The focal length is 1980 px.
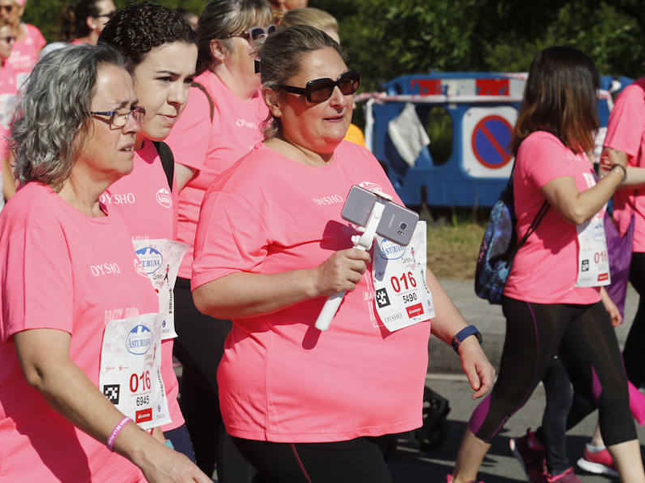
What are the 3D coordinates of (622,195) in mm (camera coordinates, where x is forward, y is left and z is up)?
(9751, -1476, 228)

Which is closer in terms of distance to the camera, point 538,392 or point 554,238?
point 554,238

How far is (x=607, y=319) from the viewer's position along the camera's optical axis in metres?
8.54

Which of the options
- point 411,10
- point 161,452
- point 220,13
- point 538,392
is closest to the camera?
point 161,452

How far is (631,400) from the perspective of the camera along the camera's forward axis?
357 inches

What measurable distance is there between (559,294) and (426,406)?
2155 millimetres

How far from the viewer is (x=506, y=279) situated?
8556 millimetres

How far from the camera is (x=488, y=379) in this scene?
5693mm

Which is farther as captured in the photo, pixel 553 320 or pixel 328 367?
pixel 553 320

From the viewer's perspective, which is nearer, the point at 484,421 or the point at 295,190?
the point at 295,190

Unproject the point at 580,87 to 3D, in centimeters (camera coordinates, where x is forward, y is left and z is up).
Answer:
(847, -110, 66)

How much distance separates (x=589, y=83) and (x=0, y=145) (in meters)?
3.96

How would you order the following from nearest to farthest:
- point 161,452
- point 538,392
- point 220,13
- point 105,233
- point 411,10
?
point 161,452 → point 105,233 → point 220,13 → point 538,392 → point 411,10

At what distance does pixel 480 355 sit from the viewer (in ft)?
19.1

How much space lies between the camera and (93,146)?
472 centimetres

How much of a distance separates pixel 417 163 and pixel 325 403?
16.9 metres

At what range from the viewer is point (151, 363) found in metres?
4.90

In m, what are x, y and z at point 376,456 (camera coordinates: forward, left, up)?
(5.34, -0.15, -0.58)

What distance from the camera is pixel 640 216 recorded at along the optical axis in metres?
9.58

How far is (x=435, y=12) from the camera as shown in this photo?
2923cm

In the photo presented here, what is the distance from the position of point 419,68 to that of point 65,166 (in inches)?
1021

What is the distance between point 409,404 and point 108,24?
179cm

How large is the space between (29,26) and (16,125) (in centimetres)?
1444
